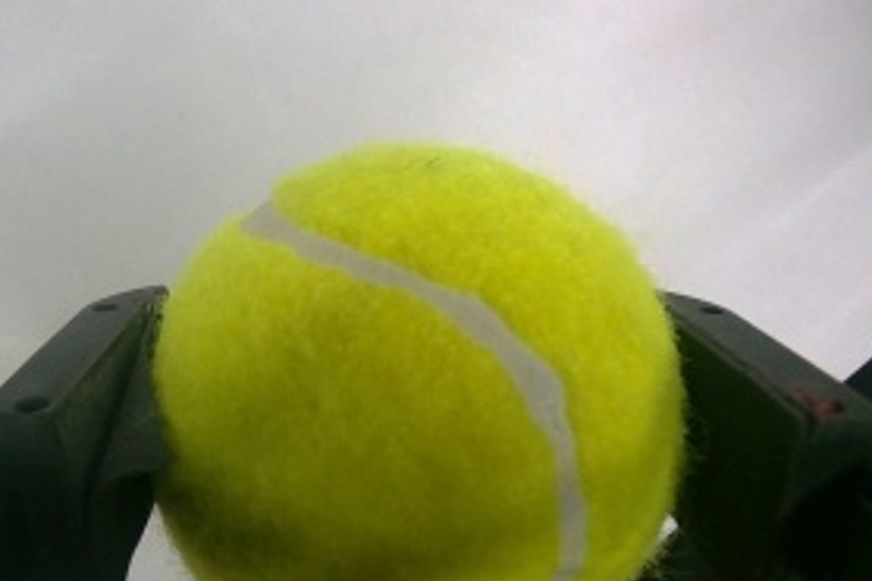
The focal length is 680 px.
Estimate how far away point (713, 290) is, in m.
0.222
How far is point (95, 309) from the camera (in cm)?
10.0
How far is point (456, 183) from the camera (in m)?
0.080
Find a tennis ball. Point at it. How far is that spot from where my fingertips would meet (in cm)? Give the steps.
Where the fingertips would meet: pixel (397, 347), depth ≈ 10.8 cm
Tennis ball: pixel (418, 375), depth ≈ 7.4 cm
Forward = object depth - fingertip depth = 7.4 - 10.8 = -3.4 cm
Right of the fingertips ≈ 0.1 cm
Down from the fingertips ≈ 0.4 cm
Total distance = √(forward² + right² + down²) = √((-3.4)² + 0.1² + 0.4²) = 3.4 cm
